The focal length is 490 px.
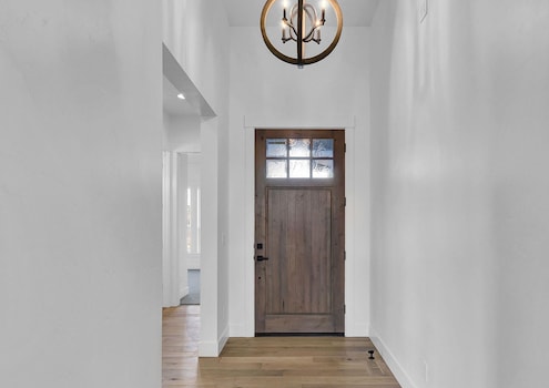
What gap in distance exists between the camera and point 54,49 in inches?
54.4

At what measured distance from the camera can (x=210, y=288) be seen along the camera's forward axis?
4572mm

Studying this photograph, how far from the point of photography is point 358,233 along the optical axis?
533 centimetres

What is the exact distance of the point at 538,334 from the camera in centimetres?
167

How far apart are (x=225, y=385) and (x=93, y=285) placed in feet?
8.00

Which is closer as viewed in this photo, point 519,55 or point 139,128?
point 519,55

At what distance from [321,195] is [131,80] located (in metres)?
3.54

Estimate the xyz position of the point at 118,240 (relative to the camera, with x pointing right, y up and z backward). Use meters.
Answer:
(-0.60, -0.18, -1.93)

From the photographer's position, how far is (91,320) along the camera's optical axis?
1.68m

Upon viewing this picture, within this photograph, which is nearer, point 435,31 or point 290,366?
point 435,31

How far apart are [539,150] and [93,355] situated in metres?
1.68

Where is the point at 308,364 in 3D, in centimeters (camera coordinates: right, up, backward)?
(30, -148, -432)

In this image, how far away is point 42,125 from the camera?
4.35 ft

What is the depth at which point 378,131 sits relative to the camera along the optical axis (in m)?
4.79

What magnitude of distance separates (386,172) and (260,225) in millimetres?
1615

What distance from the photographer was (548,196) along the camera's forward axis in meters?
1.61

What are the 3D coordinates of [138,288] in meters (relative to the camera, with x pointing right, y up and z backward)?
(-0.60, -0.42, -2.20)

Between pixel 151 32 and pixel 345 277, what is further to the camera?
pixel 345 277

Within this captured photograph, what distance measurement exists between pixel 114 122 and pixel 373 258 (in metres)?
3.78

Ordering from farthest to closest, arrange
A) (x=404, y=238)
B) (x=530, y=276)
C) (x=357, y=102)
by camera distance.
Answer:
(x=357, y=102) → (x=404, y=238) → (x=530, y=276)

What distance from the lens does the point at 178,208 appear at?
7231 millimetres

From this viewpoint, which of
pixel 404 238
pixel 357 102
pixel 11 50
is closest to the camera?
pixel 11 50

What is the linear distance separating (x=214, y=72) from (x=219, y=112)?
16.6 inches
